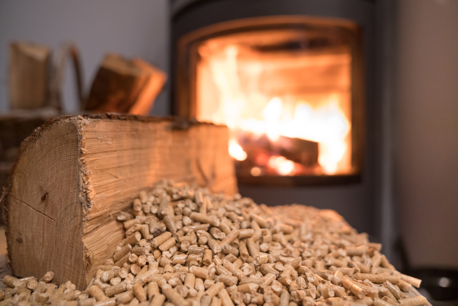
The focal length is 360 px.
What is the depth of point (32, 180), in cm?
34.7
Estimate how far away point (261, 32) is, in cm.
65.8
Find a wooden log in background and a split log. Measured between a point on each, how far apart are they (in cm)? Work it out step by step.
Wooden log in background: at (124, 85), depth ~ 59.5 cm
Split log: at (98, 185), depth ~ 34.0 cm
Gap across the image ~ 14.9 cm
Depth gap = 59.5 - 34.0 = 25.5 cm
Distance = sqrt(gap across the image**2 + depth gap**2) = sqrt(14.9**2 + 25.5**2) = 29.5 cm
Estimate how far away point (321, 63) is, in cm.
68.3
